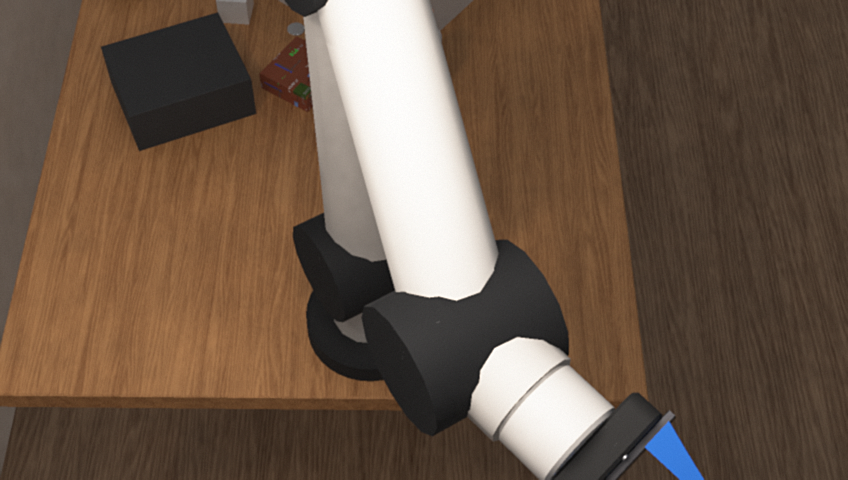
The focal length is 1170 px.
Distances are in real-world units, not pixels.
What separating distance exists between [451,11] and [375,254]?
1.821 feet

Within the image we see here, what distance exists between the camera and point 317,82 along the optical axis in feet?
3.110

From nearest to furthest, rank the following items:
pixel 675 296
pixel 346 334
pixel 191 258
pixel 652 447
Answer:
pixel 652 447 → pixel 346 334 → pixel 191 258 → pixel 675 296

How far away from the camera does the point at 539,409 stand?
2.665 feet

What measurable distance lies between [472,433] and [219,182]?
2.771 ft

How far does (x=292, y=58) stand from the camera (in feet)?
4.892

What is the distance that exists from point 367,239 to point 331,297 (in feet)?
0.291

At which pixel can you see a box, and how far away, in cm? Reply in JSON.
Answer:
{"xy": [179, 80], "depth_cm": 141.6}

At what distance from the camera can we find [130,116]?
1.383 m

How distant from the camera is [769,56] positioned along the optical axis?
261.1 centimetres

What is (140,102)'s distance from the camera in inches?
54.91

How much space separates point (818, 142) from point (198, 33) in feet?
4.934

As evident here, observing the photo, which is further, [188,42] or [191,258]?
[188,42]

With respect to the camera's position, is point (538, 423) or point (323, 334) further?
point (323, 334)

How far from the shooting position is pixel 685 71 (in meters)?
2.580

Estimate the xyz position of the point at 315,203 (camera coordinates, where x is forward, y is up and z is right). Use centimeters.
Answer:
(139.7, 4.4, -12.9)

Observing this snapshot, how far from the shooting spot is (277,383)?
49.54 inches

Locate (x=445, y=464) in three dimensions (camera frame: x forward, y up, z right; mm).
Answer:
(2035, -390, 37)
